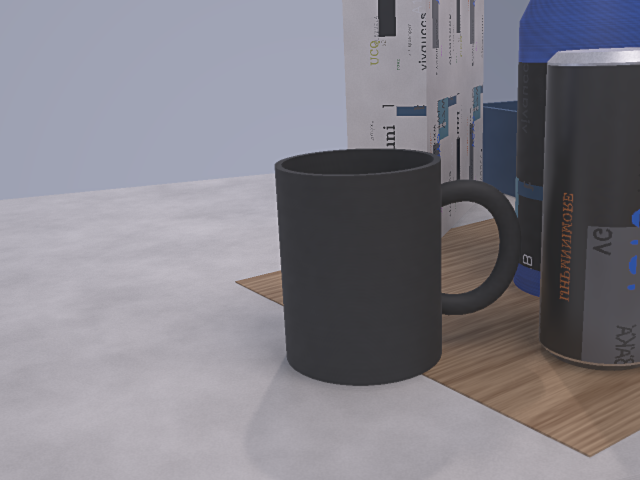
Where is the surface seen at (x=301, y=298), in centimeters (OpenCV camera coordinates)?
(-0.8, 2.5, 32.1)

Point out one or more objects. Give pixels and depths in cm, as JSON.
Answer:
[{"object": "can", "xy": [592, 209], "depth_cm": 30.3}]

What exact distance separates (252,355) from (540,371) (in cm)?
13.3

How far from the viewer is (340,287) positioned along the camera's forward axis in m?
0.309

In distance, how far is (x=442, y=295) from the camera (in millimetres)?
345

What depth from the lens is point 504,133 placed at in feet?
2.184

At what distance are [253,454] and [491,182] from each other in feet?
1.585

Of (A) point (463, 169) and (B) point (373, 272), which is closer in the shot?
(B) point (373, 272)

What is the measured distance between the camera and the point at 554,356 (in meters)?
0.337

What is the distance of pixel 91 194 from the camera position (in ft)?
2.537

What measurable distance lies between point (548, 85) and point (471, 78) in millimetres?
294

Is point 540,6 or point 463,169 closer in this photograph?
point 540,6

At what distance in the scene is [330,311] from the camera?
31.3 centimetres

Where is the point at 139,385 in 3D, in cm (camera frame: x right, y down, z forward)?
(-8.0, 6.5, 33.2)

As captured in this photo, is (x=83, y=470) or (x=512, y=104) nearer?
(x=83, y=470)

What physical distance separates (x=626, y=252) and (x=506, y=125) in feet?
1.231

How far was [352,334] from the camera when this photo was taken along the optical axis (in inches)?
12.33

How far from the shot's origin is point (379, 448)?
0.272 meters
